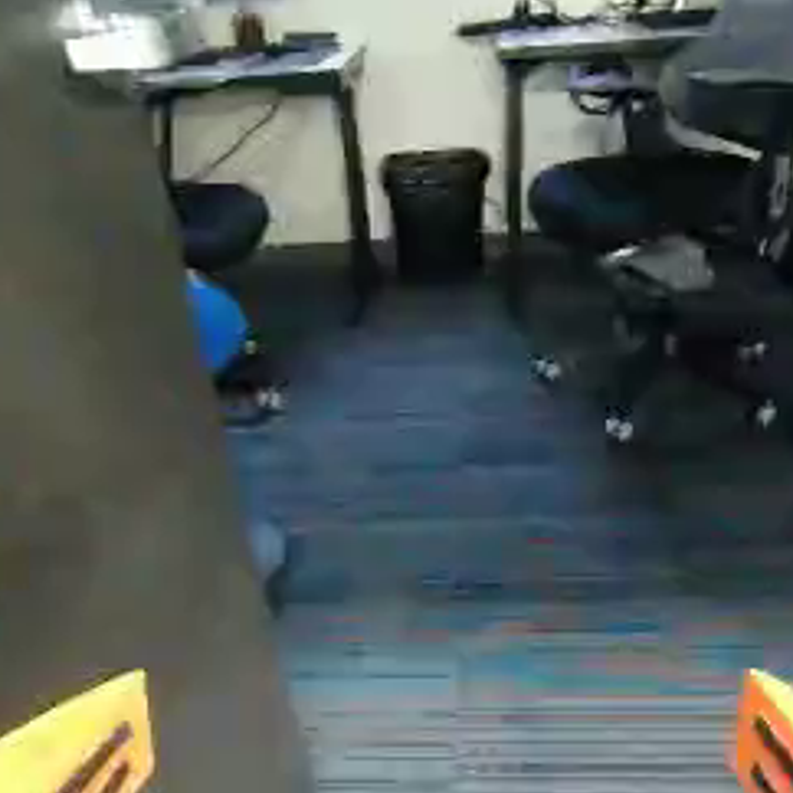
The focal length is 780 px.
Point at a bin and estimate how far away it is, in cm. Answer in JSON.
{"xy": [437, 188], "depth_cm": 264.5}
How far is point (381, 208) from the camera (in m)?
2.94
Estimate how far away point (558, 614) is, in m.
1.46
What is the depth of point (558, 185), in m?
1.83
